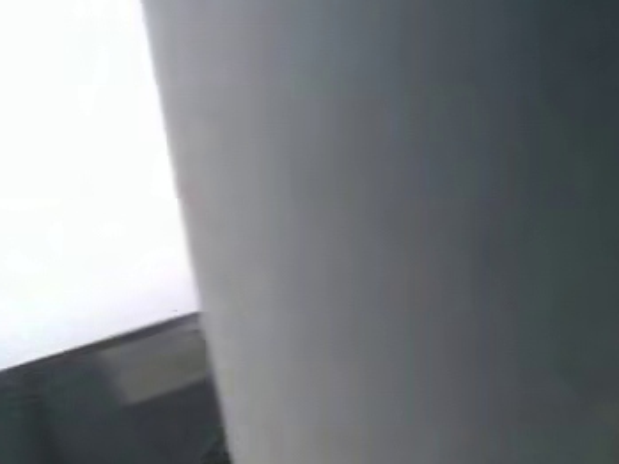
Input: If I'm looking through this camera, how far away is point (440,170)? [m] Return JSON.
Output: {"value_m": 0.042}
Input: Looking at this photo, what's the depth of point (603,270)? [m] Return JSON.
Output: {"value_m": 0.042}
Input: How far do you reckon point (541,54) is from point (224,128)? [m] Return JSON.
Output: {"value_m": 0.022}
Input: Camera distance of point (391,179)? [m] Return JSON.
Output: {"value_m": 0.044}
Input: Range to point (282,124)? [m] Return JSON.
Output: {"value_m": 0.047}
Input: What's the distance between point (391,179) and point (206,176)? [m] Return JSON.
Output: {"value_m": 0.016}
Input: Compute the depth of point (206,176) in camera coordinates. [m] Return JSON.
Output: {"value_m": 0.054}
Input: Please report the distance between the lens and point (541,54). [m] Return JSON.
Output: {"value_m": 0.039}
